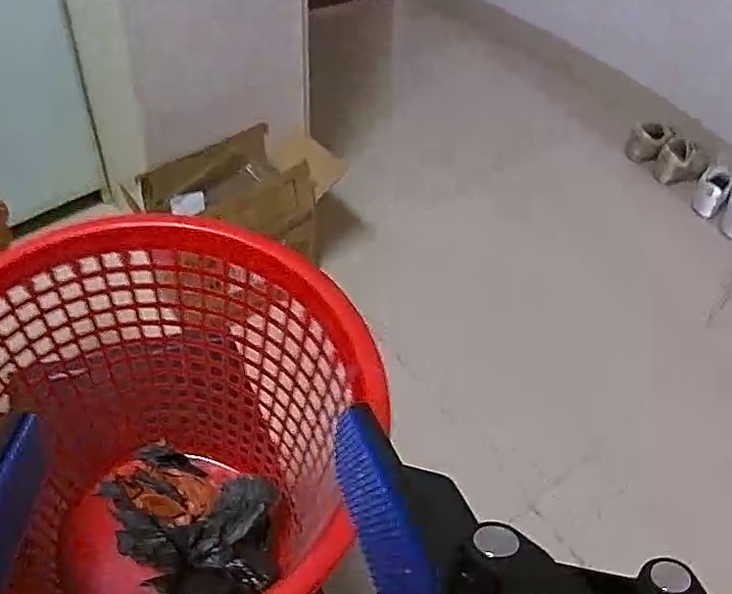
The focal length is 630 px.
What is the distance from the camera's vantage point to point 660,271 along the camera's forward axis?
1286mm

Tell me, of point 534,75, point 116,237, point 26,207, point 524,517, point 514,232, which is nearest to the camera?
point 116,237

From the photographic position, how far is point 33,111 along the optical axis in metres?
1.01

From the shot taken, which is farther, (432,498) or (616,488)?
(616,488)

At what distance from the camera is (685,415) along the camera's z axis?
1046mm

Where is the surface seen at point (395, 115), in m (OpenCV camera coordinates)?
(0.090, -0.462, 1.587)

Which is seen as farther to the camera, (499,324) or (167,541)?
(499,324)

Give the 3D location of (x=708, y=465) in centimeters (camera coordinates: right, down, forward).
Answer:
(63.1, 29.4, 97.8)

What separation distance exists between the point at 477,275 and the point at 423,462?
42.2 cm

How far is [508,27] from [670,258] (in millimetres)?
1014

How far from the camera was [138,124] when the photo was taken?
0.90 m

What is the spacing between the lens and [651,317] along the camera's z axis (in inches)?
47.17

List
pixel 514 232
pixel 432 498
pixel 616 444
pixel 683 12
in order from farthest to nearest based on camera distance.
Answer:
pixel 683 12 > pixel 514 232 > pixel 616 444 > pixel 432 498

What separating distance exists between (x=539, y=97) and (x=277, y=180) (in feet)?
3.51

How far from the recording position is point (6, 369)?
0.903ft

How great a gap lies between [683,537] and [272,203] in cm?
87.9

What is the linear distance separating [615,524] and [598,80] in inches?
52.67

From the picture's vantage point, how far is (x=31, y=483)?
0.09 m

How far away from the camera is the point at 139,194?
0.97 meters

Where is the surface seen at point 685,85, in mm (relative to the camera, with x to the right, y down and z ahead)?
(946, -559, 1553)

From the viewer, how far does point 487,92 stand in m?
1.71

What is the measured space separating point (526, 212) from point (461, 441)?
1.957 feet

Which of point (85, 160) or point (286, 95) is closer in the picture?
point (286, 95)
